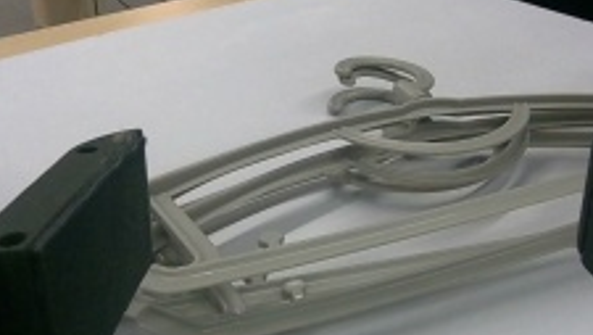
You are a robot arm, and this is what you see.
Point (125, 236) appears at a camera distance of 0.091 metres.
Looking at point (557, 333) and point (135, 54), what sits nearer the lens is point (557, 333).
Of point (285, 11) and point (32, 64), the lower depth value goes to point (32, 64).
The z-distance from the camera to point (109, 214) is 0.085 metres.
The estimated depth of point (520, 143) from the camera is 0.316 metres.
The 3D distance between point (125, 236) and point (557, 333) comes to 0.217 metres.
